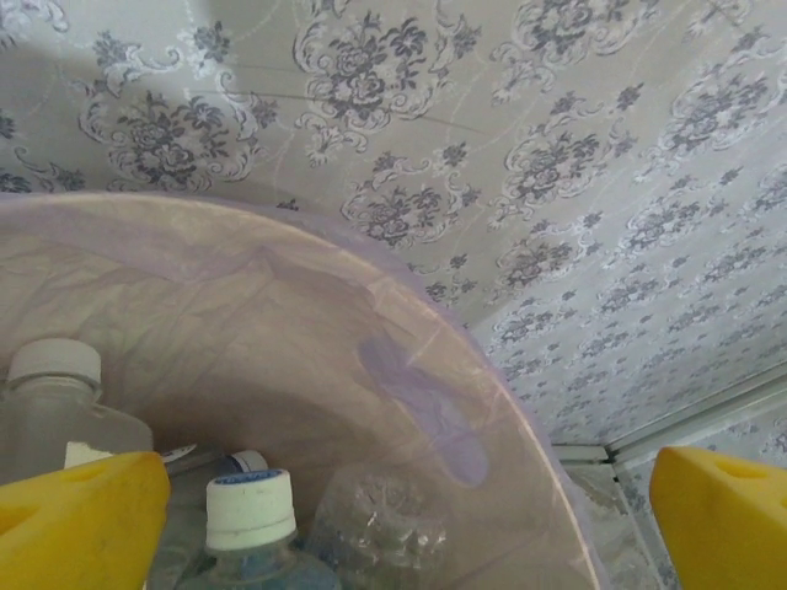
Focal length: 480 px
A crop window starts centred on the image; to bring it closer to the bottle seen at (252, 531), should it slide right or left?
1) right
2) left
2
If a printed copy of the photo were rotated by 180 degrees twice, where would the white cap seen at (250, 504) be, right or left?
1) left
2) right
1
